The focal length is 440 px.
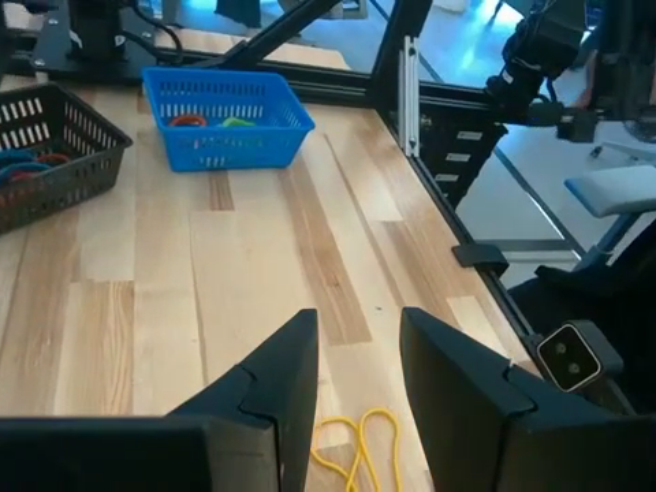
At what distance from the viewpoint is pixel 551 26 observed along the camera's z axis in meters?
0.619

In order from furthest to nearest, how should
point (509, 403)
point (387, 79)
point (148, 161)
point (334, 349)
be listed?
point (387, 79), point (148, 161), point (334, 349), point (509, 403)

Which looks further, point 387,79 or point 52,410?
point 387,79

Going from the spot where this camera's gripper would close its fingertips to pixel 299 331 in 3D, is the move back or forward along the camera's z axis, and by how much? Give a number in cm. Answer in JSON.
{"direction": "back", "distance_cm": 2.0}

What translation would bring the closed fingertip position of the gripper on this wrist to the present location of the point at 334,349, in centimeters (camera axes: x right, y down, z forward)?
(-0.4, 5.9, 23.0)

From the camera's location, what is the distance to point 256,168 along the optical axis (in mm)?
472

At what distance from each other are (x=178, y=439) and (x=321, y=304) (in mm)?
335

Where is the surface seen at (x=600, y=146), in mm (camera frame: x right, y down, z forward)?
(1779, -647, 2887)

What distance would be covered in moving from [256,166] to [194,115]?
98 mm

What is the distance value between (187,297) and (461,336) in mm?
285

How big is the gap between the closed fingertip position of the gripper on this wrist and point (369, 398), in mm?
229

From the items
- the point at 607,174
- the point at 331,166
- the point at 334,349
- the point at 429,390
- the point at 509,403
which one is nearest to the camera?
the point at 509,403

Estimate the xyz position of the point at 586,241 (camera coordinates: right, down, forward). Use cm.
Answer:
(124.8, -2.3, 213.1)

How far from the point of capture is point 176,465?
3.5cm

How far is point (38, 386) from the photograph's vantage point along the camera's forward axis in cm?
26.5

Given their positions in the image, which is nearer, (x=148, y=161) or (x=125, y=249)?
(x=125, y=249)

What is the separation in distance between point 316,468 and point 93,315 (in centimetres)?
18.5

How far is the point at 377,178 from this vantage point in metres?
0.519

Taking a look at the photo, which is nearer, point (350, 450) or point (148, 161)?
point (350, 450)

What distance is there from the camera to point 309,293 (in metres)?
0.373

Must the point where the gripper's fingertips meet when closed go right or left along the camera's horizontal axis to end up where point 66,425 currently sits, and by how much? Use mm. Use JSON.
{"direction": "left", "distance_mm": 30}

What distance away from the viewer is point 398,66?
1.933 ft

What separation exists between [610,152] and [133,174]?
10.830 feet

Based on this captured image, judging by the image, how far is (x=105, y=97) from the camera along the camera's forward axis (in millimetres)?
491

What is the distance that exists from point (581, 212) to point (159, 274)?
96.55 inches

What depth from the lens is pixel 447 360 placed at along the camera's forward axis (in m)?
0.077

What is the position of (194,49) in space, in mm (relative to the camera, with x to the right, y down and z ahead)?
(-177, -261, 587)
